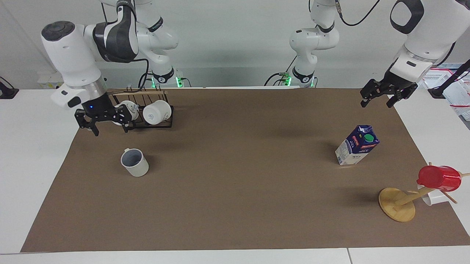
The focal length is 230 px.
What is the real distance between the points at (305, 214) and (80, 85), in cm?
83.8
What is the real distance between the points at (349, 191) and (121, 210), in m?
0.893
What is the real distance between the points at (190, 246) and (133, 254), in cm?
19.4
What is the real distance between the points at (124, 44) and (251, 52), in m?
1.340
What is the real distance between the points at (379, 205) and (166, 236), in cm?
81.7
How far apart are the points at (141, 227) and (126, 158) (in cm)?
27.3
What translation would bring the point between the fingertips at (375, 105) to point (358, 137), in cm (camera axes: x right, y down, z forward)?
0.9, 10.9, 11.9
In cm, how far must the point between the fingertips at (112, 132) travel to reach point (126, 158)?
19.0
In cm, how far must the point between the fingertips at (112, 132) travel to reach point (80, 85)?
21.8
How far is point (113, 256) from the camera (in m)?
0.763
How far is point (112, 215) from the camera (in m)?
0.839
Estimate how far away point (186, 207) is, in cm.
86.1
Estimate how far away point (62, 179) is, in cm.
91.5
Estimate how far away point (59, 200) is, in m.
0.866
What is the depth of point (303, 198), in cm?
89.0
